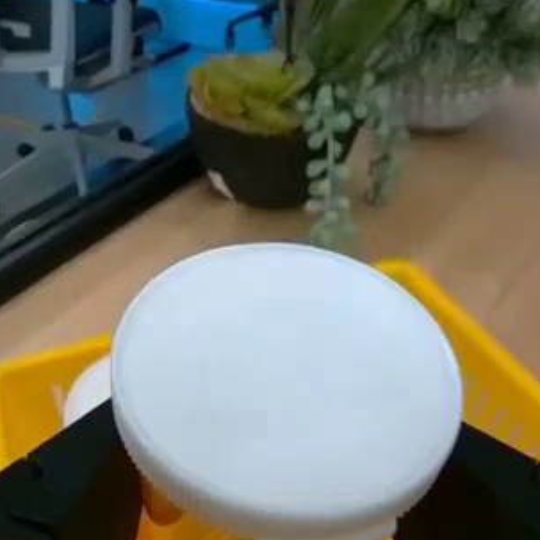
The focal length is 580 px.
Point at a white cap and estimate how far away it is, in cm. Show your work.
Location: (286, 371)
Opposite edges: (128, 311), (437, 469)
Span in pixels = sqrt((437 - 128)^2 + (469 - 311)^2) = 347 px
Physical span: about 4.3 cm
Depth = focal length * physical span / span in pixels = 580 * 4.3 / 347 = 7.2 cm
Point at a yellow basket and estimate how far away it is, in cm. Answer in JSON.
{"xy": [512, 409], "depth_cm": 16.7}
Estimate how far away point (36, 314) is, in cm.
28.1
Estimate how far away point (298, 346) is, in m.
0.073
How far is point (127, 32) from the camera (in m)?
1.593
